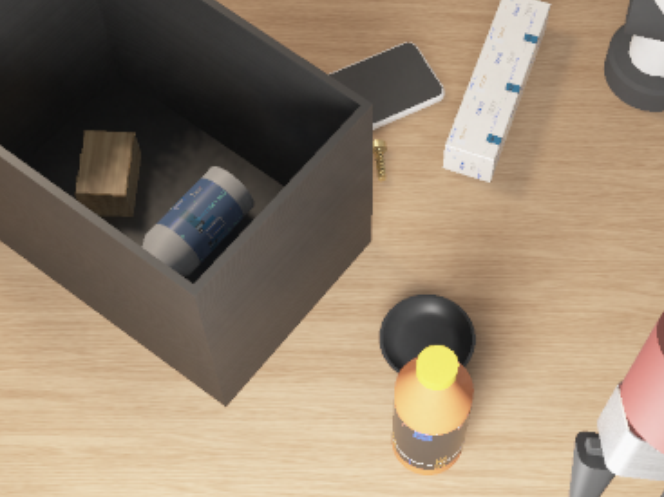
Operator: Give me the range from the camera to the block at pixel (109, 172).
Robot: about 115.7 cm
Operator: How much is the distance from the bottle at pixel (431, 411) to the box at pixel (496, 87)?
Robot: about 37.0 cm
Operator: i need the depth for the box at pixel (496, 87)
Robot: about 119.3 cm
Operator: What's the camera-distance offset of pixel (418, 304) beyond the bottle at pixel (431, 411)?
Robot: about 17.5 cm
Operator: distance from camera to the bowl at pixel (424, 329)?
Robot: about 112.3 cm
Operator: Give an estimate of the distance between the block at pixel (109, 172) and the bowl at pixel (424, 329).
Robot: about 30.6 cm
